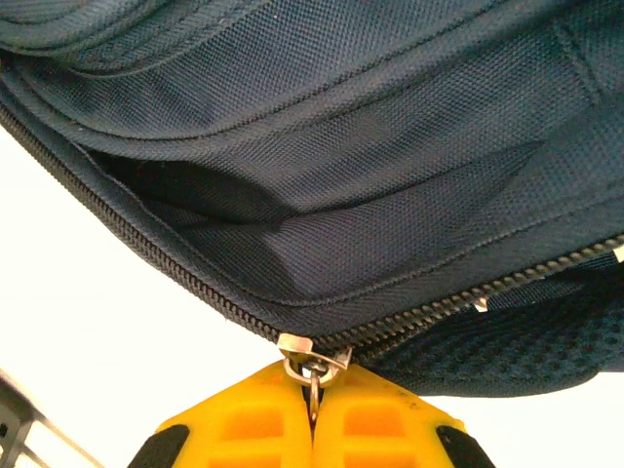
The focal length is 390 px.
pixel [121, 342] depth from viewpoint - 0.22 meters
pixel [161, 400] camera distance - 0.21 meters
which farther pixel [22, 189] vs pixel [487, 411] - pixel [22, 189]
pixel [118, 359] depth (from camera) - 0.22 meters
depth to pixel [20, 213] - 0.23 meters
viewer distance to pixel [75, 234] - 0.22 meters
3D distance between pixel [118, 359] and pixel [22, 189] - 0.11 meters
